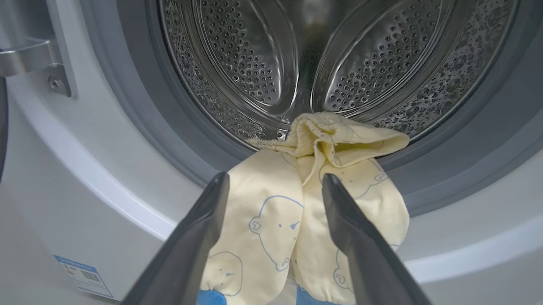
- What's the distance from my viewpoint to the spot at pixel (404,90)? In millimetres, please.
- 474 millimetres
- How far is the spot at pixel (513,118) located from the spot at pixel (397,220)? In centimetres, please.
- 11.0 centimetres
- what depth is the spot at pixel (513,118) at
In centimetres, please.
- 16.0 centimetres
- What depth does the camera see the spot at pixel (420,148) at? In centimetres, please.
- 22.6 centimetres
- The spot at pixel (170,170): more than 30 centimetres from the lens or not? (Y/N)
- N
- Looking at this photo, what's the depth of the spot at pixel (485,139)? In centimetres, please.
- 17.5 centimetres
